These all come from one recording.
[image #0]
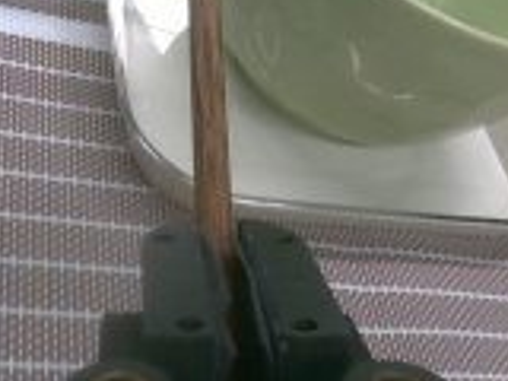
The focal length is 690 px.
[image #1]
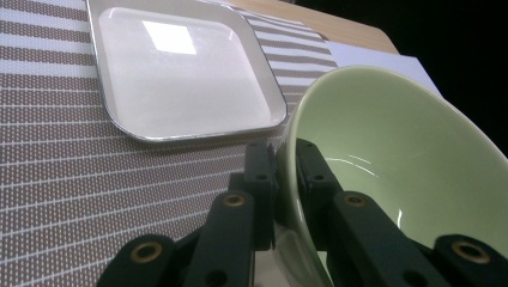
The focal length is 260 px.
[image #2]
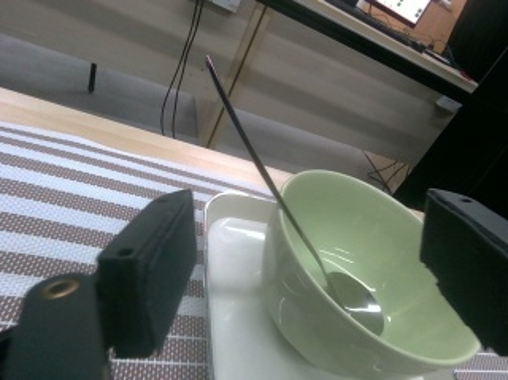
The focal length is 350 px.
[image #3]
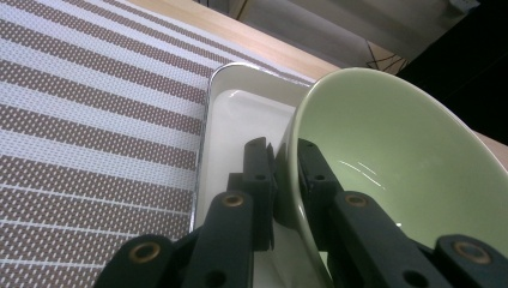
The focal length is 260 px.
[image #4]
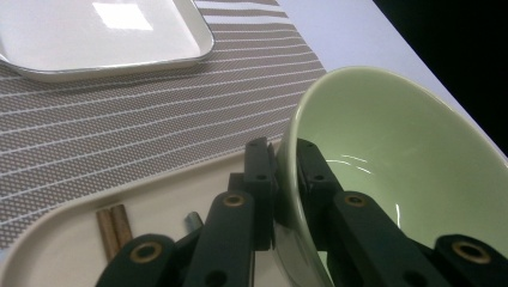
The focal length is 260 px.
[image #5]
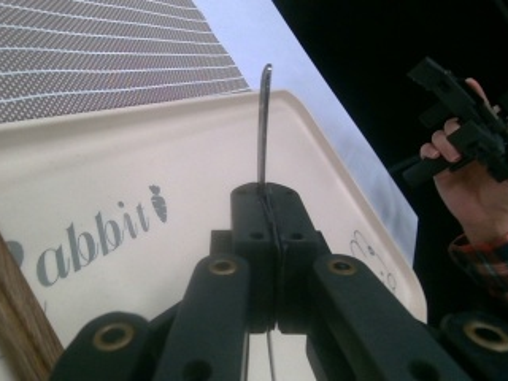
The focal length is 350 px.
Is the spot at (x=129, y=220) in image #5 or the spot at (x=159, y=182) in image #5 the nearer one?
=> The spot at (x=129, y=220) in image #5.
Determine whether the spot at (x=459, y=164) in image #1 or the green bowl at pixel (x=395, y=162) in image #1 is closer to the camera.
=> The spot at (x=459, y=164) in image #1.
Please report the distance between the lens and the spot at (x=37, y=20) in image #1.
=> Around 0.188 m.
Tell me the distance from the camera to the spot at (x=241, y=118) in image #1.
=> Around 0.235 m.
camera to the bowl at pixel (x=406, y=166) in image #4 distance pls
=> Around 0.154 m.
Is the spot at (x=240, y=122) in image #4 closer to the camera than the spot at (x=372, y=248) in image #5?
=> Yes.
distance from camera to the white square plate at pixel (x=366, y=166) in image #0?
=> Around 0.222 m.
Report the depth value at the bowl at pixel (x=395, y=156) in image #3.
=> Around 0.176 m.
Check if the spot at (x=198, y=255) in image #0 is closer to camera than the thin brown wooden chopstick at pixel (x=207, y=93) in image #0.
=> Yes.
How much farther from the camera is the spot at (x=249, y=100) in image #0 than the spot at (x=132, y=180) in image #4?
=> 0.055 m.
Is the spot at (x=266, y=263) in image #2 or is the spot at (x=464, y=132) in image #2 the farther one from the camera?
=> The spot at (x=464, y=132) in image #2.
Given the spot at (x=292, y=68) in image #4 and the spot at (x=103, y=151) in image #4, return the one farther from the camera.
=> The spot at (x=292, y=68) in image #4.
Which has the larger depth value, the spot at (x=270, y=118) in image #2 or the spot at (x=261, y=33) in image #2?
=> The spot at (x=270, y=118) in image #2.
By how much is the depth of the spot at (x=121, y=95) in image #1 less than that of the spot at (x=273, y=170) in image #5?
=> 0.088 m.
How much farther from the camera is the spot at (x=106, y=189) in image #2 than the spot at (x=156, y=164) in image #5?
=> 0.042 m.
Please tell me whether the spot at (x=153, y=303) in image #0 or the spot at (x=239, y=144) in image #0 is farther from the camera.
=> The spot at (x=239, y=144) in image #0.
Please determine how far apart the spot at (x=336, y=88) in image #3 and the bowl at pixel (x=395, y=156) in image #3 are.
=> Around 0.071 m.
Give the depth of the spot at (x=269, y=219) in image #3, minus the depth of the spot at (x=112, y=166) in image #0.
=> -0.106 m.
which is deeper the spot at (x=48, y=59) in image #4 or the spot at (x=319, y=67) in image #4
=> The spot at (x=319, y=67) in image #4.
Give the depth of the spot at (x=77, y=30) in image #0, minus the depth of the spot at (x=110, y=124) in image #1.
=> 0.029 m.
